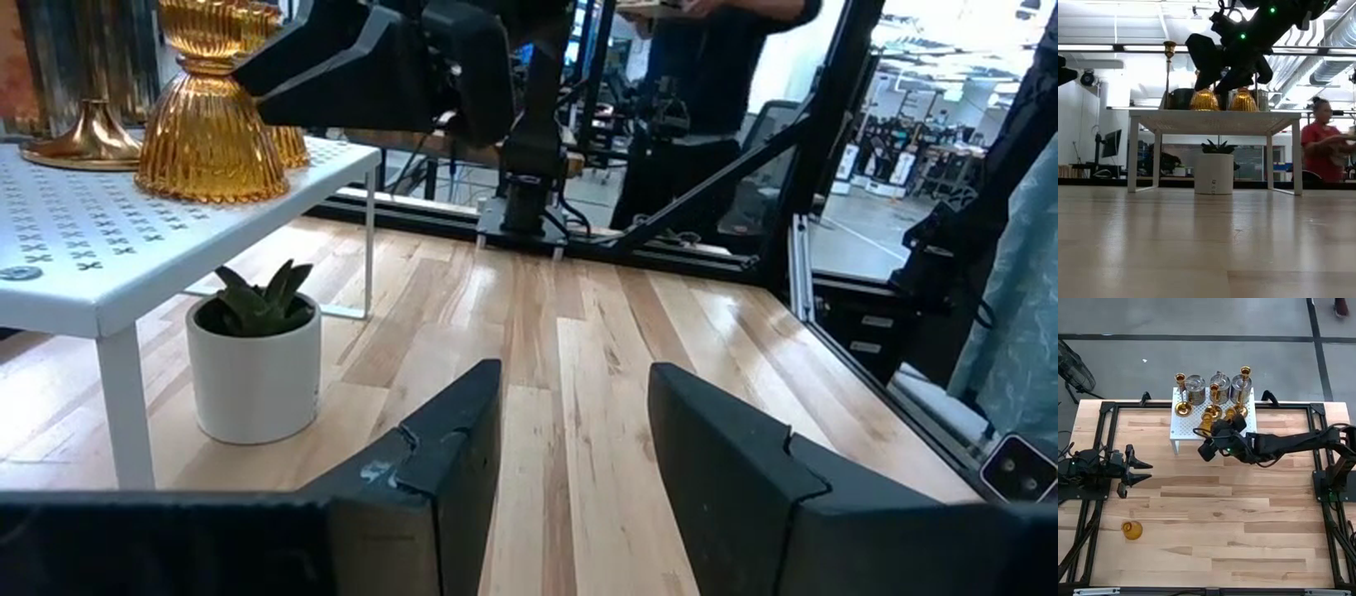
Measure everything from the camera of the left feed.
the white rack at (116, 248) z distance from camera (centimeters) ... 20.2
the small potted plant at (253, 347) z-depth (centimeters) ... 31.0
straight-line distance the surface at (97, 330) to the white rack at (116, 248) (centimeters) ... 4.8
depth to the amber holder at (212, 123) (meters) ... 0.260
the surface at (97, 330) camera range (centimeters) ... 16.9
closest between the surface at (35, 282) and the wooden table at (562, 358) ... surface at (35, 282)
